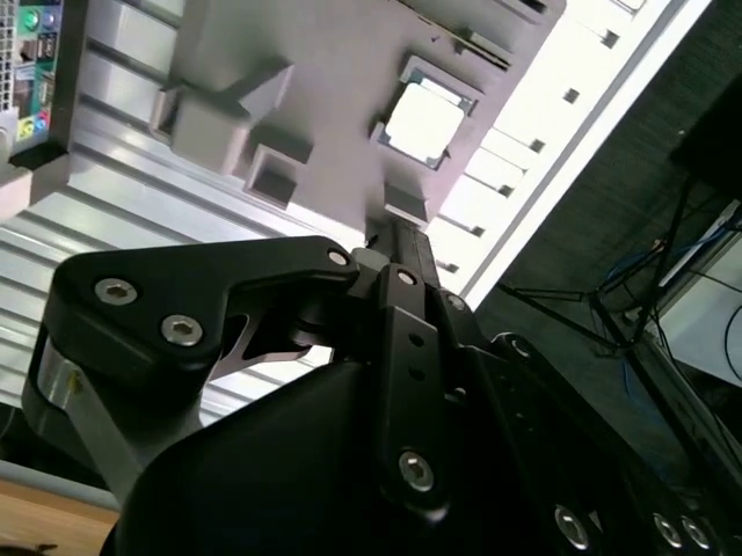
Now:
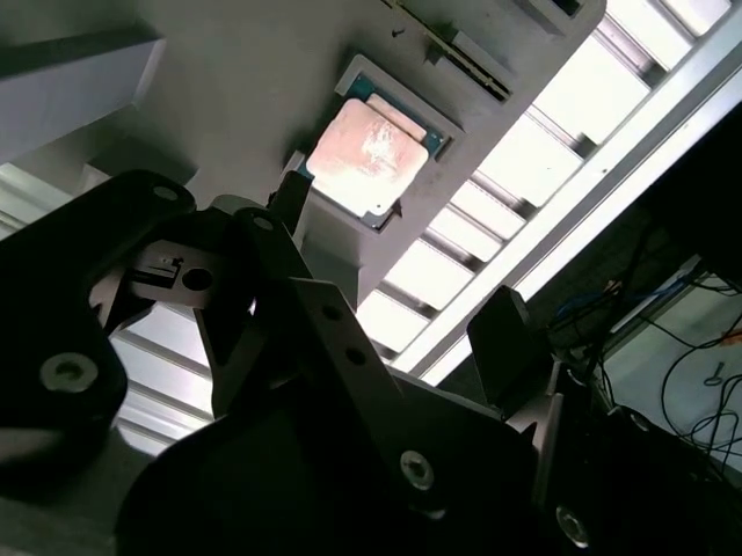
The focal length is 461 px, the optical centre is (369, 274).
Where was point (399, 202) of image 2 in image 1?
[448, 148]
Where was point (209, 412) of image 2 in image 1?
hidden
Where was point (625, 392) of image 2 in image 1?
[685, 346]
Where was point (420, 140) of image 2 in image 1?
[457, 104]
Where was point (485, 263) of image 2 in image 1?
[512, 189]
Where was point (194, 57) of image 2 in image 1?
[311, 73]
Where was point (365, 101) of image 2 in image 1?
[419, 84]
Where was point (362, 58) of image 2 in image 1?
[415, 58]
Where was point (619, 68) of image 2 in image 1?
[588, 37]
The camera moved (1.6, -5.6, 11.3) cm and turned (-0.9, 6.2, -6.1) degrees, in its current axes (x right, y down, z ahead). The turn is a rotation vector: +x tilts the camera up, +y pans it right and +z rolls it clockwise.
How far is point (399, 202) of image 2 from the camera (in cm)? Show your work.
In image 1: (448, 148)
Lens distortion: small
Without the rotation = (448, 148) rotated by (0.9, -6.2, 6.1) degrees = (411, 148)
Parallax in y = 148 - 202 = -54 px
Pixels from centre = 148 - 274 = -126 px
Depth = (focal length * move down - pixels from centre * move ahead) / parallax = (461 * (-5.6) - (-126) * 11.3) / (-54) = (-2581.6 - (-1423.8)) / (-54) = -1157.8 / (-54) = 21.4 cm
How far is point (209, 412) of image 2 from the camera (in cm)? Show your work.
In image 1: hidden, so can't triangulate
Depth by eye ~ 31.7 cm
